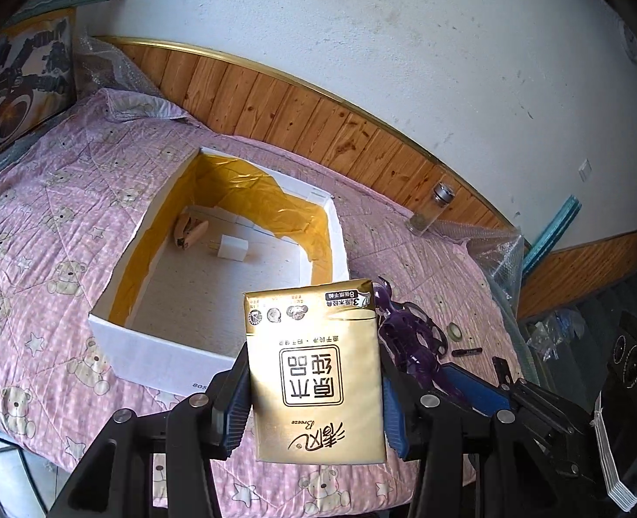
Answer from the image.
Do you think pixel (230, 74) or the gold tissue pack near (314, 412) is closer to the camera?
the gold tissue pack near (314, 412)
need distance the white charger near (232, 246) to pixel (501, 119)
approximately 902mm
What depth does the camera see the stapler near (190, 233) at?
approximately 359mm
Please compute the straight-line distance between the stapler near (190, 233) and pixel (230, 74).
approximately 516mm
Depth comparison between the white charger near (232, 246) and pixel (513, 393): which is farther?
the white charger near (232, 246)
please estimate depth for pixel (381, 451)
approximately 81mm
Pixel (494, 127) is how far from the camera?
approximately 671mm
